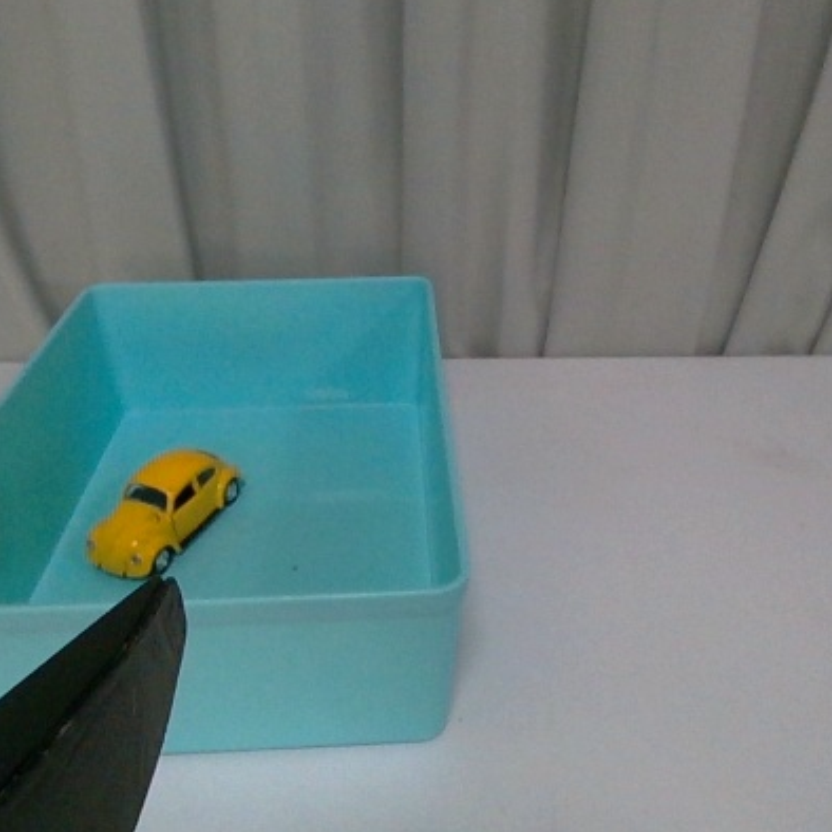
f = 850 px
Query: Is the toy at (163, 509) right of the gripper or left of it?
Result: left
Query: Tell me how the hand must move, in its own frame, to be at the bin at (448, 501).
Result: 0.002 m to the left, then 0.154 m down, then 0.226 m forward
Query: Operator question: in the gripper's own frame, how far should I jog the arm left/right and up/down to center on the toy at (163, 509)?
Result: 0.155 m to the left, then 0.208 m down
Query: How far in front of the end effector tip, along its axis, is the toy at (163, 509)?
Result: 0.291 m
